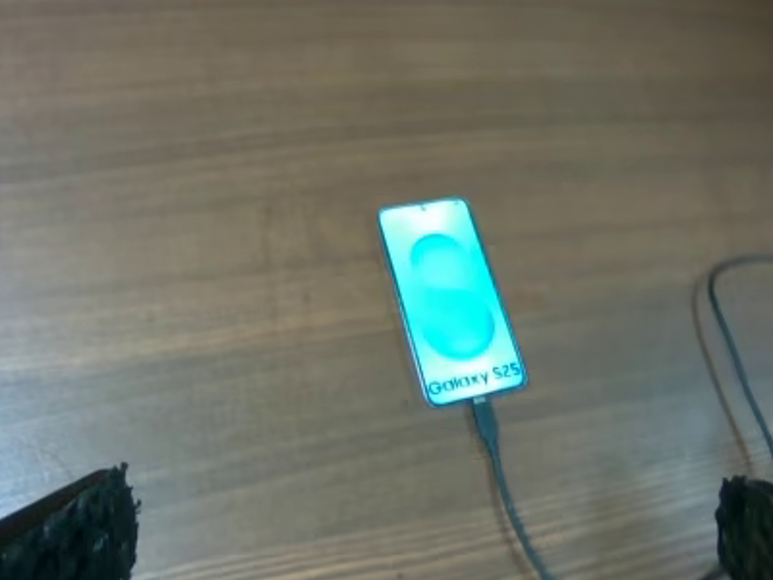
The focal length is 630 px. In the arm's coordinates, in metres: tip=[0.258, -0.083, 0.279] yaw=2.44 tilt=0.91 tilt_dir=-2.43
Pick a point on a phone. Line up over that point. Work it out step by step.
Phone: pixel (458, 325)
Going straight down, the gripper lands at: (336, 560)
Gap right in the picture ≈ 0.071 m
Gap up in the picture ≈ 0.147 m
Picture right, in the arm's axes = (cos(yaw), sin(yaw)) = (cos(2.44), sin(2.44)) = (-0.764, 0.645)
Picture up, in the arm's axes = (-sin(yaw), cos(yaw)) = (-0.645, -0.764)
Move = gap right × picture right + gap up × picture up = 0.071 × (-0.764, 0.645) + 0.147 × (-0.645, -0.764) = (-0.149, -0.067) m
Target = tip + move = (0.258, -0.083) + (-0.149, -0.067) = (0.109, -0.150) m
Distance to move = √((-0.149)² + (-0.067)²) = 0.163 m
Already lined up (within 0.02 m)? 0.163 ≥ 0.02, so no
